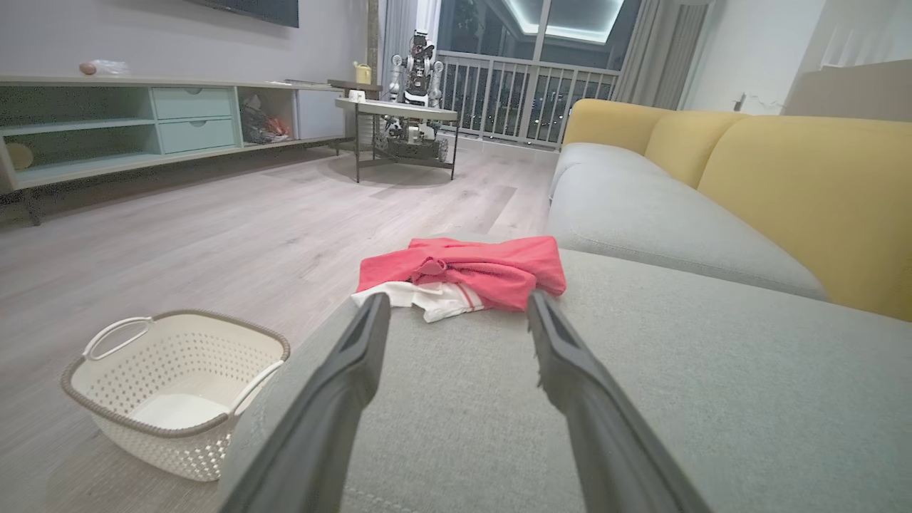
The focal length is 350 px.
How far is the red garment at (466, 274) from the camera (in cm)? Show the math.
Real span ≈ 23.7 cm
Edges: (359, 276), (562, 273)
Apparent span = √((562 - 359)² + (276 - 273)²) = 203 px
Depth = focal length × real span / apparent span = 350 × 23.7 / 203 = 40.9 cm
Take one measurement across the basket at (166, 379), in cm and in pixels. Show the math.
Real span ≈ 26.9 cm
Edges: (126, 450), (206, 311)
Apparent span = √((206 - 126)² + (450 - 311)²) = 160 px
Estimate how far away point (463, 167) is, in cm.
281.7
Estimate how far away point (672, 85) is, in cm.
296.7
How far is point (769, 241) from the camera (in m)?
0.844
